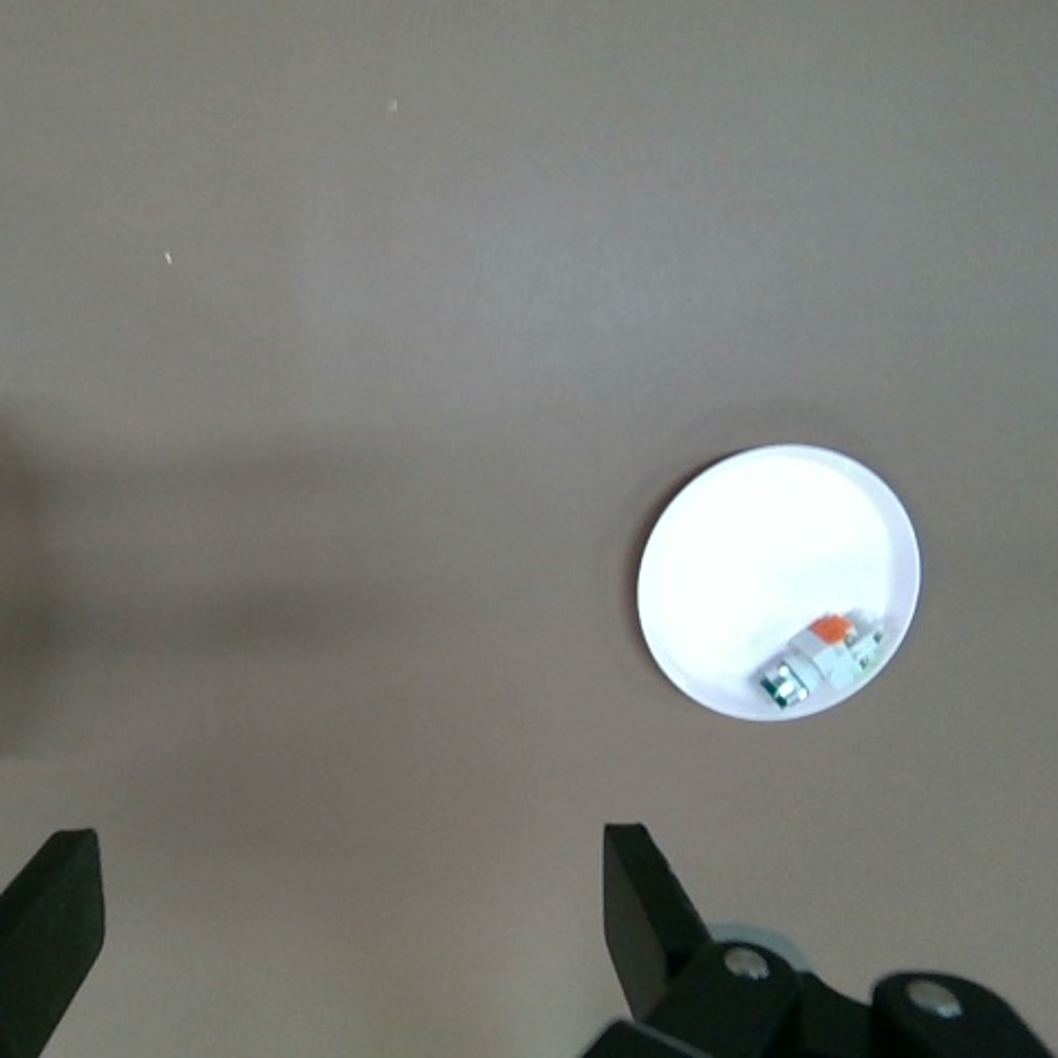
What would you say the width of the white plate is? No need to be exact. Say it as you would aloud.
One hundred eighty-six millimetres

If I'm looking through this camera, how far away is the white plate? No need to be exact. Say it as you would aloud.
Five hundred sixty-three millimetres

